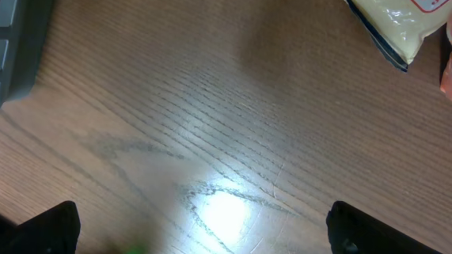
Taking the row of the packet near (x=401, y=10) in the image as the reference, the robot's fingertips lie below it.
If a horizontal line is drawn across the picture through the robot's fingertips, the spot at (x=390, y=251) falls below it.
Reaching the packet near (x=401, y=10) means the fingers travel 10 cm to the right, 7 cm up and 7 cm forward.
